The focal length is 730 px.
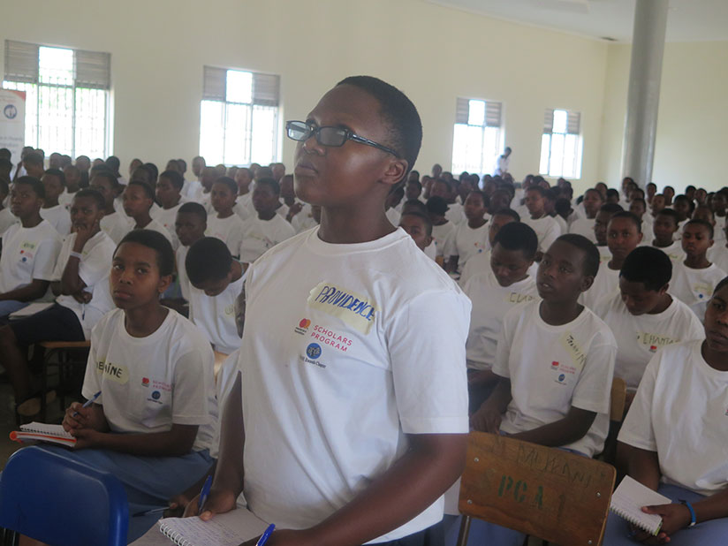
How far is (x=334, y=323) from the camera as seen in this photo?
1.12 m

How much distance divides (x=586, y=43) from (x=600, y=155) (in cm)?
304

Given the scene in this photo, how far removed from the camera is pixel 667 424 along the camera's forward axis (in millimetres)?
2281

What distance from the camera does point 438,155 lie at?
54.6ft

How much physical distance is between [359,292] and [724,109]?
19.1 metres

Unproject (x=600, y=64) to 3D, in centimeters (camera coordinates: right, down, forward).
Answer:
(630, -557, 1950)

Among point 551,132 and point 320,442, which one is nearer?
point 320,442

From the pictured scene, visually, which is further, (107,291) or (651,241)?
(651,241)

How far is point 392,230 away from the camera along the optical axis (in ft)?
4.06

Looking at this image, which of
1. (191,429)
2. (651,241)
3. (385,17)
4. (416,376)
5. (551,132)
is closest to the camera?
(416,376)

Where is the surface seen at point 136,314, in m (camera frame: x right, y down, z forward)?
(-0.78, 0.14, 2.50)

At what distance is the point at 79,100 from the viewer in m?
11.6

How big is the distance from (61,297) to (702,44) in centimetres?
1790

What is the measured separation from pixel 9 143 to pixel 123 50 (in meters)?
3.36

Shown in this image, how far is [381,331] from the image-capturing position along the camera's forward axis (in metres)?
1.11

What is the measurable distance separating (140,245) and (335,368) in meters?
1.61

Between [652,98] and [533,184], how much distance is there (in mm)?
4905

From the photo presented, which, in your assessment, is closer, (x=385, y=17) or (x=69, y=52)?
(x=69, y=52)

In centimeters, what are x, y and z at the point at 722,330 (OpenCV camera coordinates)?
(106, 17, 217)

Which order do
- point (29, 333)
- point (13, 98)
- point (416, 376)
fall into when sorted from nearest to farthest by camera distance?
point (416, 376) → point (29, 333) → point (13, 98)

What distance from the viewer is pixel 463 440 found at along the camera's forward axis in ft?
3.70

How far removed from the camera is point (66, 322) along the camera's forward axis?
405 centimetres

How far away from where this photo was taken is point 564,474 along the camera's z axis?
175 centimetres
